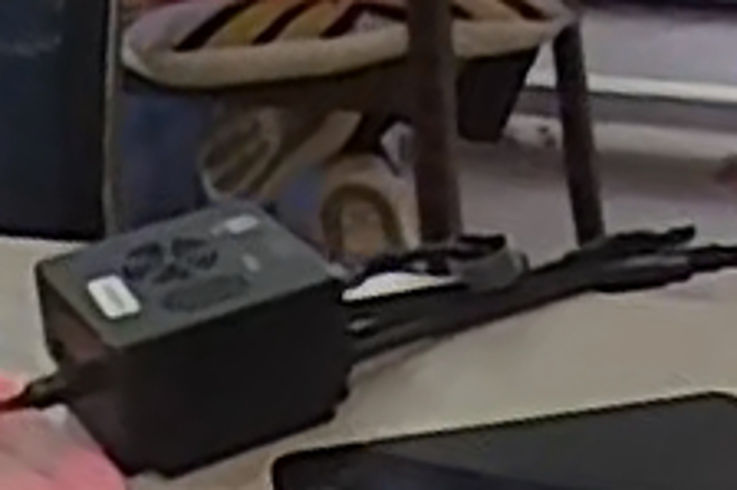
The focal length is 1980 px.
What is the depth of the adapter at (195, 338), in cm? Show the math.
Endpoints: (59, 372), (339, 277)
Actual size ≈ 9.0 cm
Size in pixels = √((339 - 59)² + (372 - 277)²) = 296 px
Depth = focal length · actual size / size in pixels = 1980 · 9.0 / 296 = 60.2 cm
